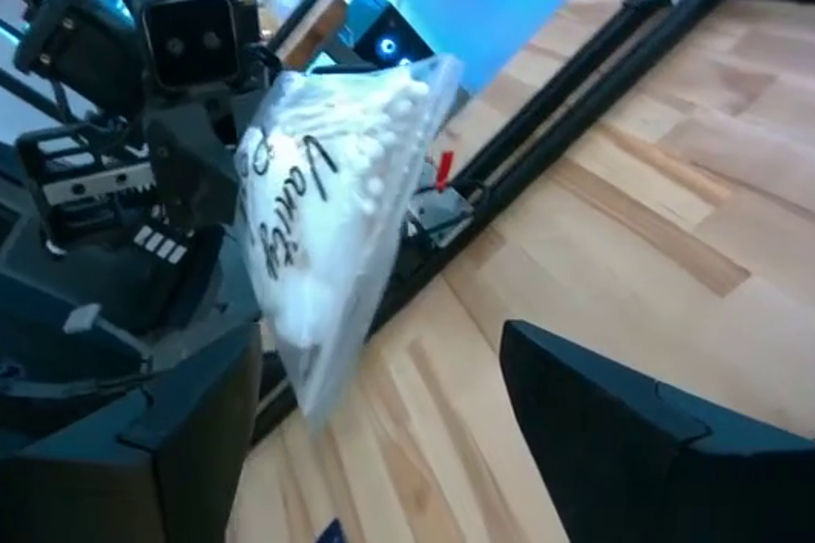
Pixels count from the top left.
wrist-cam TCP alignment to the white packet seen at (341, 131): 1 cm to the left; 4 cm up
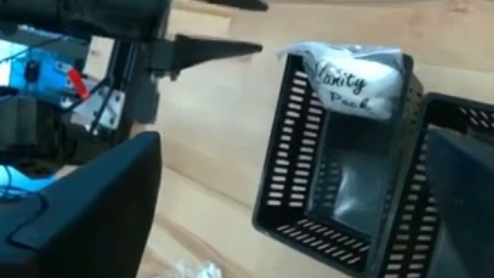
wrist-cam TCP alignment to the black bin seen at (337, 158): 6 cm to the right; 15 cm down
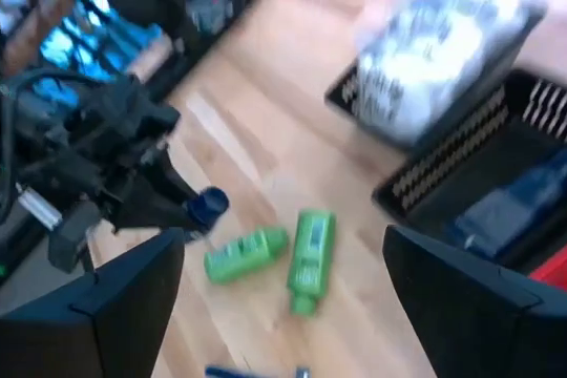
wrist-cam TCP alignment to the black bin seen at (536, 117): 22 cm to the right; 1 cm up
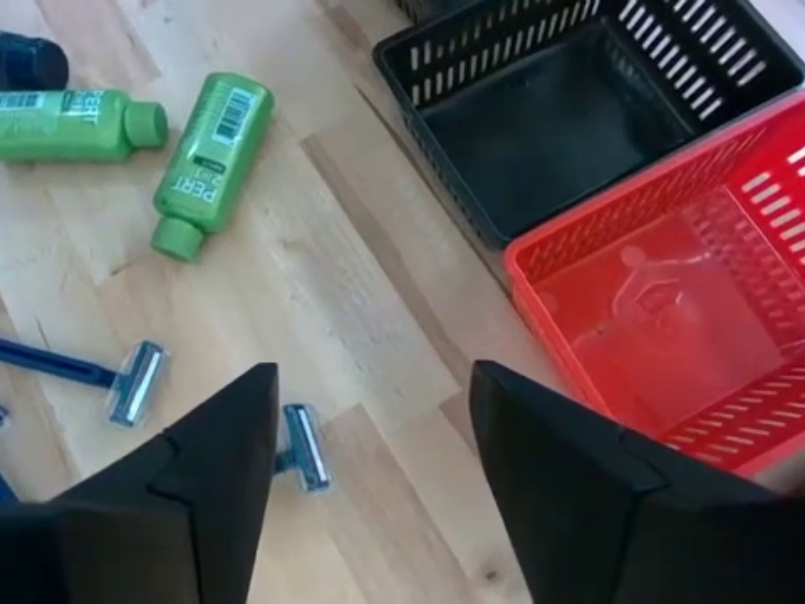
wrist-cam TCP alignment to the black bin seen at (555, 91): 11 cm to the right; 6 cm up
